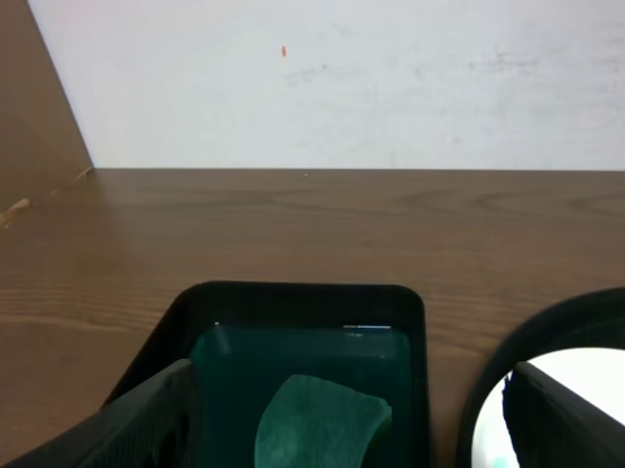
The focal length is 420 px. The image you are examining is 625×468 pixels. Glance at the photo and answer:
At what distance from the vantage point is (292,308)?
33.9 cm

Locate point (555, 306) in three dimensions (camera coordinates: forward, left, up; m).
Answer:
(0.308, -0.187, -0.056)

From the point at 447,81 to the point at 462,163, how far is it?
0.377 ft

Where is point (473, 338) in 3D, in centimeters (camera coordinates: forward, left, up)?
(31.4, -12.4, -8.1)

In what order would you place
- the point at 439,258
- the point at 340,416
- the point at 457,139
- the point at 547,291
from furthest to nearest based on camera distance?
the point at 457,139 > the point at 439,258 > the point at 547,291 > the point at 340,416

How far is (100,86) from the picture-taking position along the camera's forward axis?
0.653 metres

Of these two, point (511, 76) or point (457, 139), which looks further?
point (457, 139)

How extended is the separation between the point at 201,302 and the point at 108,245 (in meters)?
0.223

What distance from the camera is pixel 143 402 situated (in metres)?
0.076

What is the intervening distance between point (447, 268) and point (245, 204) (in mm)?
280

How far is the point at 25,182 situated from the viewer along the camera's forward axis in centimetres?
62.3

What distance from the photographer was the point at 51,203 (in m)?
0.629

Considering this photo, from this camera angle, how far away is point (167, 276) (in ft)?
1.431

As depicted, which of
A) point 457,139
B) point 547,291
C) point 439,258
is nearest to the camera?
point 547,291

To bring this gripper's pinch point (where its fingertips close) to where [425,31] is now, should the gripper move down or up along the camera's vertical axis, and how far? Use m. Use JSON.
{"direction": "up", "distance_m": 0.281}

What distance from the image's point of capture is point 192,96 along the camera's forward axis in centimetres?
62.4

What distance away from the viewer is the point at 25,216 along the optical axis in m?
0.599

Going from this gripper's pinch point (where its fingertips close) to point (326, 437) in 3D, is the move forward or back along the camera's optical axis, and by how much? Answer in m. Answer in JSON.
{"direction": "forward", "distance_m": 0.134}

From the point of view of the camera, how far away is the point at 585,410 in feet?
0.213

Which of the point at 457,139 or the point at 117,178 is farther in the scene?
the point at 117,178

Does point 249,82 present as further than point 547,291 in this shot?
Yes

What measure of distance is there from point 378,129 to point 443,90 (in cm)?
10.0

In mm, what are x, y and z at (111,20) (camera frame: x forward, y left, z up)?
(597, 270, 290)

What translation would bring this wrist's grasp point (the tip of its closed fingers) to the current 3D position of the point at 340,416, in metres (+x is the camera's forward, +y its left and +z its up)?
(0.143, -0.008, -0.069)

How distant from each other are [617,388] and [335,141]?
0.454 metres

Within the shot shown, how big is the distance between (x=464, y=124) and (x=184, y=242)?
0.383 meters

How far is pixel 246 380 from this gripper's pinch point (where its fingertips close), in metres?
0.229
